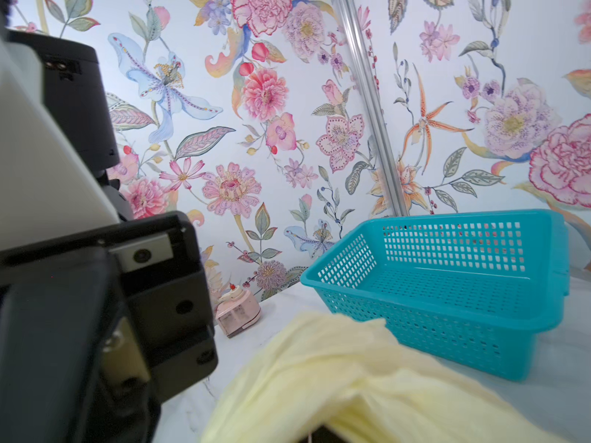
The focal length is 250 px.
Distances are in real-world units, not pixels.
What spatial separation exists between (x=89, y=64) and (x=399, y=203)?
78.8 cm

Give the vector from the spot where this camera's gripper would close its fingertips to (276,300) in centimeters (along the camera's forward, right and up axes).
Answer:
(55.5, -5.3, -14.1)

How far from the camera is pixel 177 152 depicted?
2.112 feet

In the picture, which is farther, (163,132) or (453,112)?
(163,132)

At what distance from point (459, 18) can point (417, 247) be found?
0.419 m

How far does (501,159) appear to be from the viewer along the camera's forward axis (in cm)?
45.3

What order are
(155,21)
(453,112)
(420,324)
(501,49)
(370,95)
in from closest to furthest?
(420,324), (501,49), (453,112), (155,21), (370,95)

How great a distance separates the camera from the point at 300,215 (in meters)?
0.745

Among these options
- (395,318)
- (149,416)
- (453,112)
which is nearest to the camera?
(149,416)

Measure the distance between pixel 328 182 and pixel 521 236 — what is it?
47.4 centimetres

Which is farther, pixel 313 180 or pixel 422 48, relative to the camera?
pixel 313 180

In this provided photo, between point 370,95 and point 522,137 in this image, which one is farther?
point 370,95

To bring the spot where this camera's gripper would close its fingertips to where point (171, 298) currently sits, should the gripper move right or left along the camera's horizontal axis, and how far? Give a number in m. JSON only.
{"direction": "left", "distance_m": 0.054}

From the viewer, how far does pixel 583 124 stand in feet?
1.084

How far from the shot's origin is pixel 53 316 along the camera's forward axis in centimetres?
6.0

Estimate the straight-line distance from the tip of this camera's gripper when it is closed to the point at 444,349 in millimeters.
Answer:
309

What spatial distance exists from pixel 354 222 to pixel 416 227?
0.912ft

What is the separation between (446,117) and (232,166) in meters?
0.536

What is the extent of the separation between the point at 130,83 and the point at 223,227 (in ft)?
1.262

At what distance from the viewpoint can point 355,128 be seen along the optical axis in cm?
74.4

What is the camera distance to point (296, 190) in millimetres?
732

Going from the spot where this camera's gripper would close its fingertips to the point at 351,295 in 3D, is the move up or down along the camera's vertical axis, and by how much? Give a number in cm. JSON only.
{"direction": "down", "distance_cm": 5.6}

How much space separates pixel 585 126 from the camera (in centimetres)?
32.8

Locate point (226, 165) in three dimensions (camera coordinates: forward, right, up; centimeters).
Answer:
(67.6, -18.3, 14.2)

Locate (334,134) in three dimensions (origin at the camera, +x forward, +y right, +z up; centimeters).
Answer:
(73.3, 12.1, 24.5)

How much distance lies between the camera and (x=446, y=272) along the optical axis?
0.485m

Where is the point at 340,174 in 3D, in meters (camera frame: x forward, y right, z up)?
(0.755, 0.141, 0.139)
